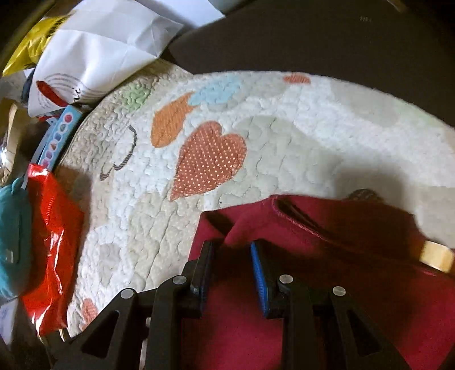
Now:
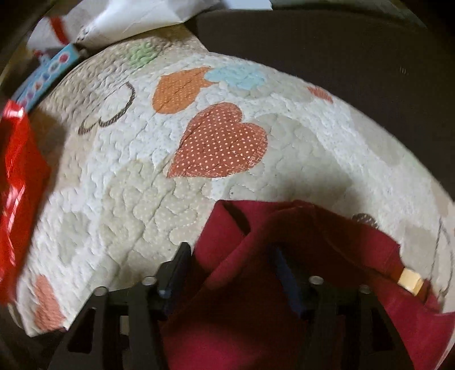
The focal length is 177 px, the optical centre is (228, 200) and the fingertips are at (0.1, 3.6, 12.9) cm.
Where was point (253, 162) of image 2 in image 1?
[235, 169]
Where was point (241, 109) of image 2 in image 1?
[221, 123]
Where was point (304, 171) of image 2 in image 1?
[285, 164]
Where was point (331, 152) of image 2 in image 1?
[311, 135]
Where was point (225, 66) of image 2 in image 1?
[204, 86]
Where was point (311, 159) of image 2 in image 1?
[291, 149]
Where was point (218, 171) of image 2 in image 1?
[207, 186]
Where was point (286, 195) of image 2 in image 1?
[269, 192]
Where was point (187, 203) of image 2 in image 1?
[187, 219]
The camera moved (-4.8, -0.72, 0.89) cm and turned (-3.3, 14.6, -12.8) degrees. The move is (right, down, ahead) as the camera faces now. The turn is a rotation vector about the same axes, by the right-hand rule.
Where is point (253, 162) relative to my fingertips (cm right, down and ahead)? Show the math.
Same point in image 1: (235, 169)
Lens distortion: small
Without the rotation = (235, 169) rotated by (3.3, -14.6, 12.8) degrees = (198, 155)
Parallax in x = 198 − 253 = -55 px
Pixels from centre = 198 − 228 = -30 px
Depth = (focal length × move right − pixels from centre × move ahead) ÷ parallax = (177 × (-4.8) − (-30) × 0.89) ÷ (-55) = (-849.6 − (-26.7)) ÷ (-55) = -822.9 ÷ (-55) = 15.0 cm
Right of the camera = (x − centre x) × depth ÷ focal length = (253 − 228) × 15.0 ÷ 177 = 2.1 cm
Down from the camera = (y − centre y) × depth ÷ focal length = (162 − 200) × 15.0 ÷ 177 = -3.2 cm
Offset = (right, down, depth) − fingertips = (2.1, -3.2, 15.0) − (0.1, 3.6, 12.9) = (2.0, -6.8, 2.1) cm
Would the fingertips close on that exact spot? no
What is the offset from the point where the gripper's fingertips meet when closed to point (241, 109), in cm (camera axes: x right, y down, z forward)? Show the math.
Same point in image 1: (221, 123)
Lens distortion: significant, but it mostly cancels in the depth
Without the rotation = (221, 123) rotated by (3.3, -14.6, 12.8) degrees = (194, 103)
Parallax in x = 194 − 241 = -47 px
Pixels from centre = 194 − 228 = -34 px
Depth = (focal length × move right − pixels from centre × move ahead) ÷ parallax = (177 × (-4.8) − (-34) × 0.89) ÷ (-47) = (-849.6 − (-30.26)) ÷ (-47) = -819.34 ÷ (-47) = 17.4 cm
Right of the camera ≈ 1.5 cm
Down from the camera ≈ -9.9 cm
Offset = (right, down, depth) − fingertips = (1.5, -9.9, 17.4) − (0.1, 3.6, 12.9) = (1.4, -13.5, 4.5) cm
Would the fingertips close on that exact spot? no
